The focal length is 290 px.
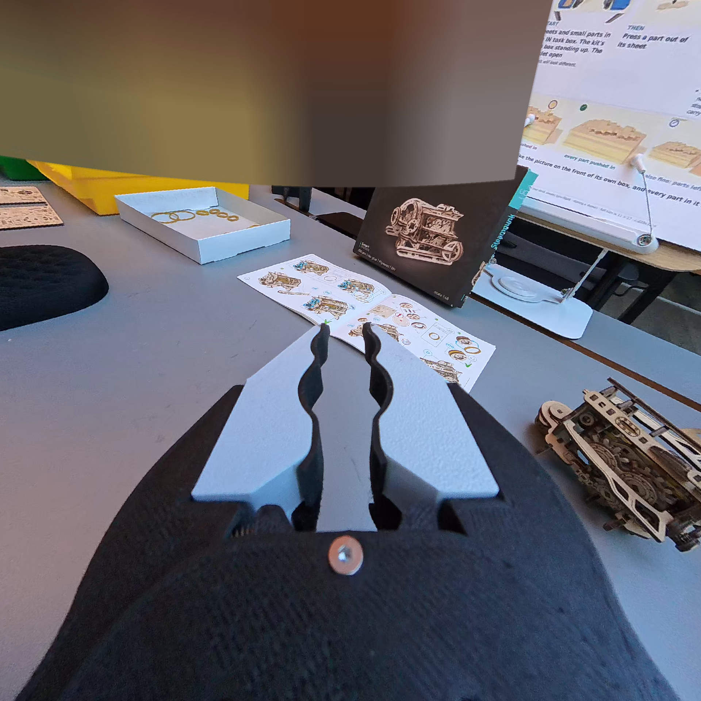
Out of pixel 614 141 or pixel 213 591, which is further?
pixel 614 141

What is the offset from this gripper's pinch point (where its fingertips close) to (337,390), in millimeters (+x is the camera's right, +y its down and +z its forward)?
(-10, 49, 110)

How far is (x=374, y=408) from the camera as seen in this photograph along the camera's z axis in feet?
0.833

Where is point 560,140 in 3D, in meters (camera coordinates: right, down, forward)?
(0.251, -0.251, 0.350)

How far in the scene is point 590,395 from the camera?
8.02 inches

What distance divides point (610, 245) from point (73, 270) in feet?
1.890

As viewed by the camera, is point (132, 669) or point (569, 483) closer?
point (132, 669)

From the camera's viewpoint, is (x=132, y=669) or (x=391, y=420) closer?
(x=132, y=669)

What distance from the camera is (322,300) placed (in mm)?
359

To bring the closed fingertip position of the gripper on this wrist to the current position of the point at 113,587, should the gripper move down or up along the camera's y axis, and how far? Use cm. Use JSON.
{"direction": "down", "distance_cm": 5.3}

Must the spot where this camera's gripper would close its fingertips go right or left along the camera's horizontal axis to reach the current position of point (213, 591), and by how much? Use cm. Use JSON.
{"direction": "left", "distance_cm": 2.0}

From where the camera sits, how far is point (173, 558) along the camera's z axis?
53 mm

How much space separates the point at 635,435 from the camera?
18.4cm

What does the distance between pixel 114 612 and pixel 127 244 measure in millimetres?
468

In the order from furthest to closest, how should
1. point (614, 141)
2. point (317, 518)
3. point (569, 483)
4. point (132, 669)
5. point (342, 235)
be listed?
point (342, 235), point (614, 141), point (569, 483), point (317, 518), point (132, 669)

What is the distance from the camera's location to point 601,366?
14.57 inches

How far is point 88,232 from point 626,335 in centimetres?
78.8

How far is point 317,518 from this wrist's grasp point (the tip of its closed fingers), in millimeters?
121

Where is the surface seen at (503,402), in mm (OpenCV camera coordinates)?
(150, 51, 289)

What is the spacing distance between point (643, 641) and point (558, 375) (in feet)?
0.771

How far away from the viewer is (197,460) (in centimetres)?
7.1

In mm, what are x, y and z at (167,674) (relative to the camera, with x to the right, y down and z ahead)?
(-24, 42, 38)

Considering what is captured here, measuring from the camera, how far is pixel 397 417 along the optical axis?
82 mm

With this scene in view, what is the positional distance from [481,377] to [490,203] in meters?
0.208

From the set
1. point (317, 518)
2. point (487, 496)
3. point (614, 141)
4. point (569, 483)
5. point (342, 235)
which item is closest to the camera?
point (487, 496)

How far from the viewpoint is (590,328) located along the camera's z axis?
44.5cm
